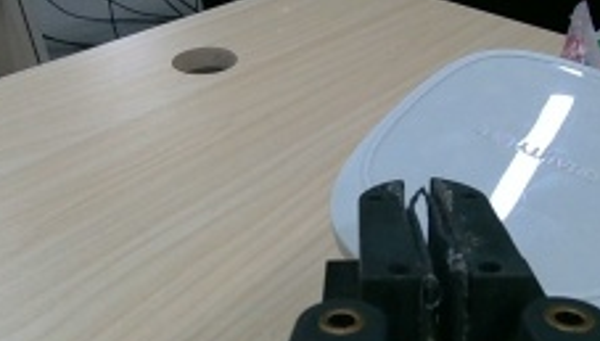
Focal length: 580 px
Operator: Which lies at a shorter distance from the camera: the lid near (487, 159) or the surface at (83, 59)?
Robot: The lid near (487, 159).
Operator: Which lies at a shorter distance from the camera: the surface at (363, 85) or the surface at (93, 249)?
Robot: The surface at (93, 249).
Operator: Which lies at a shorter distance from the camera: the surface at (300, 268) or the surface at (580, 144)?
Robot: The surface at (580, 144).
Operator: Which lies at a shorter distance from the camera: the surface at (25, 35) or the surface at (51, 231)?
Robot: The surface at (51, 231).
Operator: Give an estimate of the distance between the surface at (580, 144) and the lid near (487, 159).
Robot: 2.3 cm.
